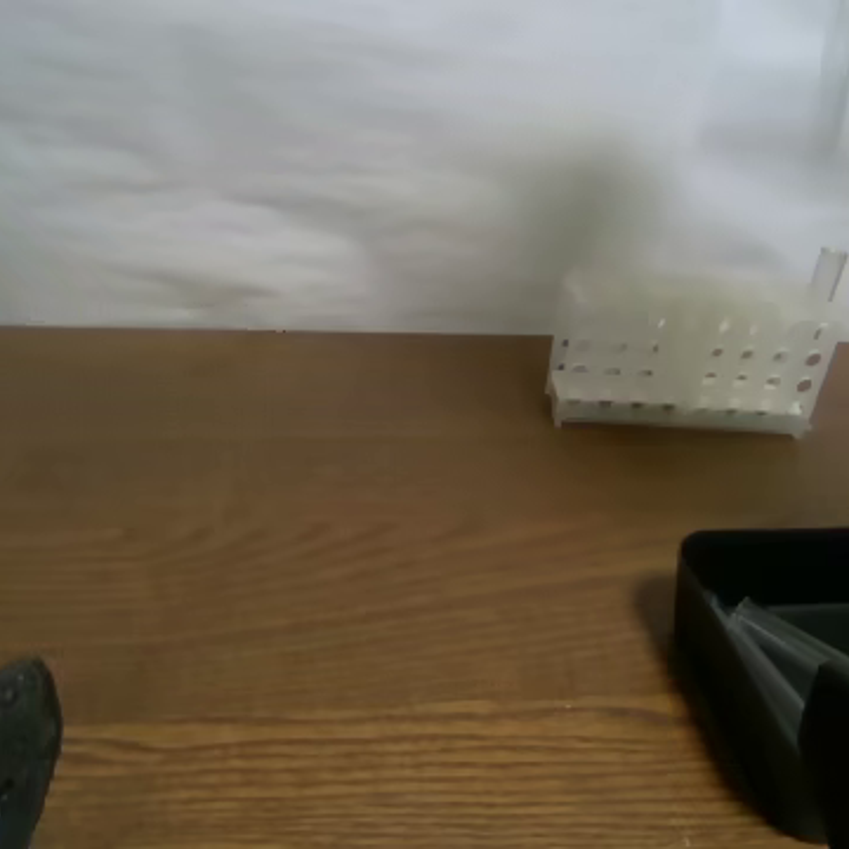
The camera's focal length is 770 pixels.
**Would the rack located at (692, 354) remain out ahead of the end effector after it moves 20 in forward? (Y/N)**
N

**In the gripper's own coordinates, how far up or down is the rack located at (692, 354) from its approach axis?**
Down 4.1 in

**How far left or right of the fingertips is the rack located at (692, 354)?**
Right 6.4 in

